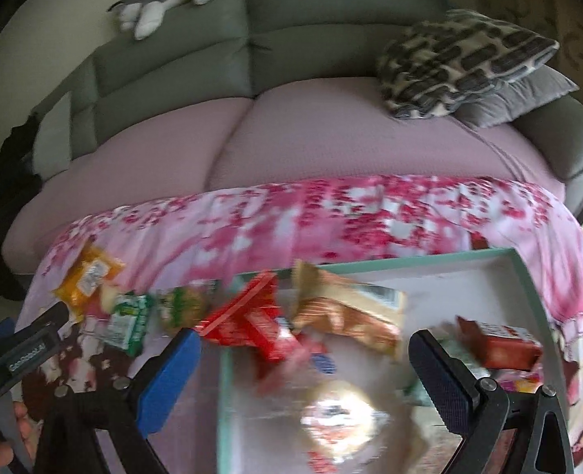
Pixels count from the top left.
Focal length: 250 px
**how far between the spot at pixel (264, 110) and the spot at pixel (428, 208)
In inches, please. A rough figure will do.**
19in

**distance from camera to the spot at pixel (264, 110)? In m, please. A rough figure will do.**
0.58m

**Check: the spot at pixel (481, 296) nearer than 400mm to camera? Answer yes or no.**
Yes

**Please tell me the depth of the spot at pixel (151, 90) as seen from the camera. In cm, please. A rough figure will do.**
74cm

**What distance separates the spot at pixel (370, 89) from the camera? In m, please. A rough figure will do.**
0.53m

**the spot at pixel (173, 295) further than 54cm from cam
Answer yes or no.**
No

